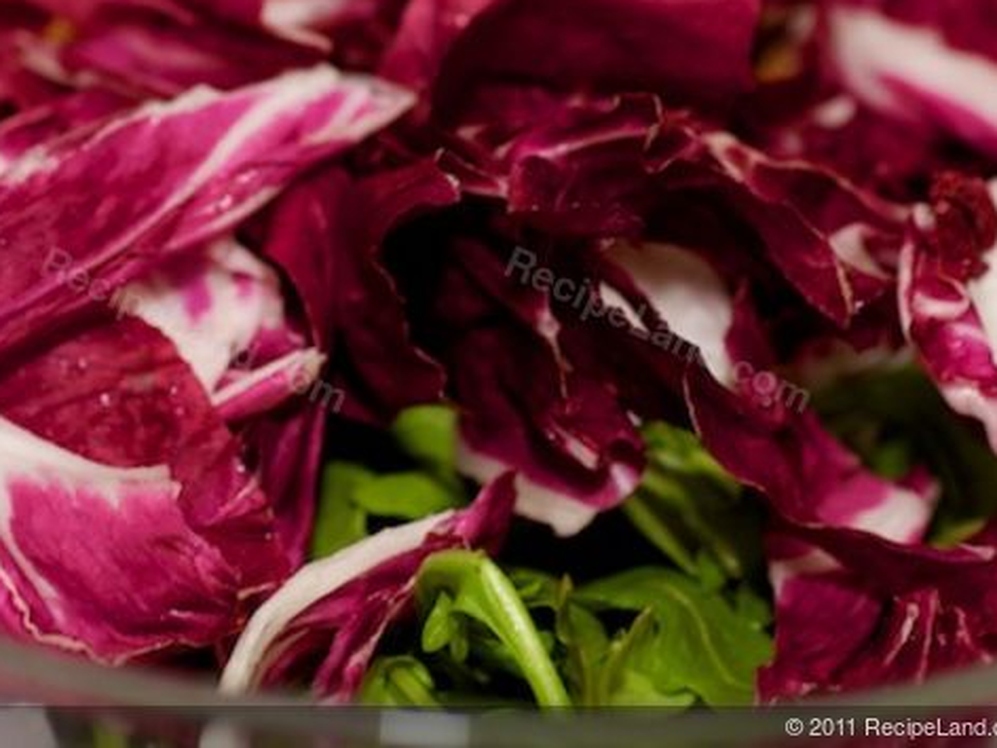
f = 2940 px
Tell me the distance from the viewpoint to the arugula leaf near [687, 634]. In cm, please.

Around 44.2 cm.

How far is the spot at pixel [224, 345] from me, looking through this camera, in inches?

Roughly 17.6 in.

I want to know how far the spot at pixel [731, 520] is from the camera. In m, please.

I'd estimate 0.465 m.

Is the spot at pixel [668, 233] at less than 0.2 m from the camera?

no

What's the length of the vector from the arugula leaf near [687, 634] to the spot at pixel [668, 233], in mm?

Around 63 mm, point to point.

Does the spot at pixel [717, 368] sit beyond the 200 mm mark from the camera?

yes

